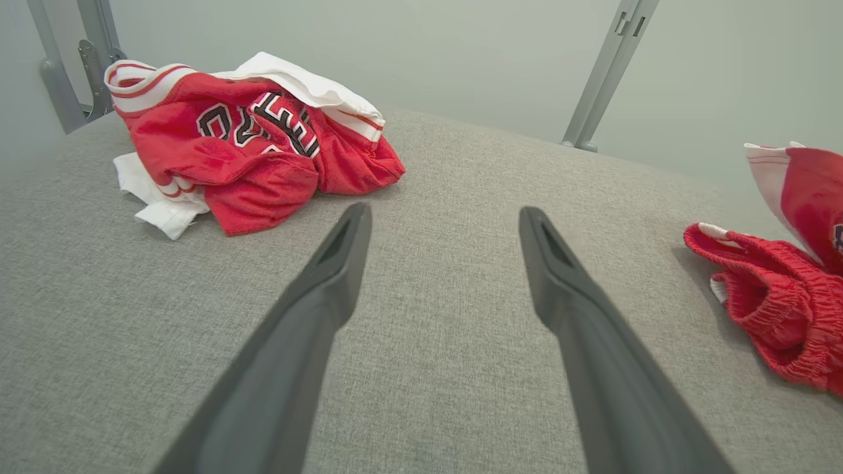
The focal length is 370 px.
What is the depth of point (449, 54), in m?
0.679
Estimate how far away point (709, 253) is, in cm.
26.4
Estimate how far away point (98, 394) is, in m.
0.155
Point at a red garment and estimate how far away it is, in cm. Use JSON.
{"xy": [827, 340], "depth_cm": 19.6}
